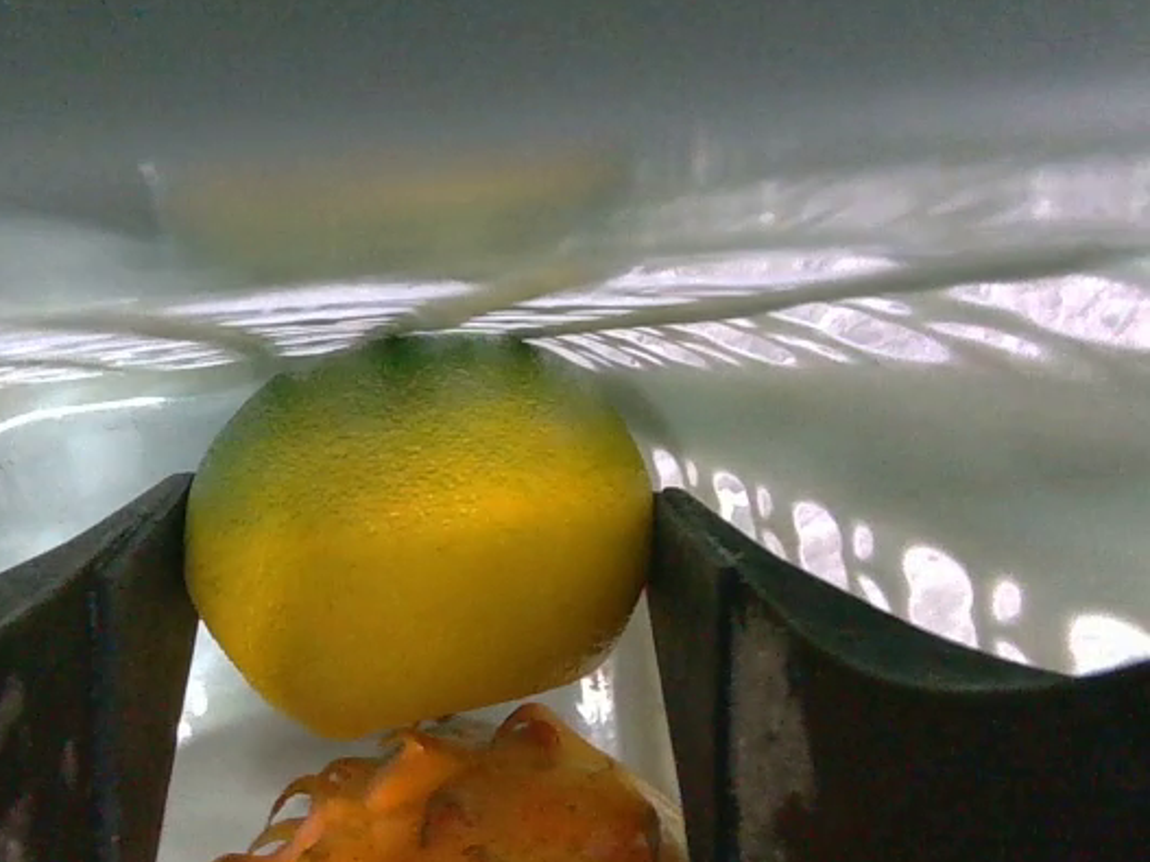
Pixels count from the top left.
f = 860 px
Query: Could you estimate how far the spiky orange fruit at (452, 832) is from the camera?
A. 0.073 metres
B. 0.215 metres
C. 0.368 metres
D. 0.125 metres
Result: D
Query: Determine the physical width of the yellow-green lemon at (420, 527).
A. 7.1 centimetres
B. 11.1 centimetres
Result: A
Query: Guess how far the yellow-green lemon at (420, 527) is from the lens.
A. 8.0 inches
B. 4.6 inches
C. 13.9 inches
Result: B
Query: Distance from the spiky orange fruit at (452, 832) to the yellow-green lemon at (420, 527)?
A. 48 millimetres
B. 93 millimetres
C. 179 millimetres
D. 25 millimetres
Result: A
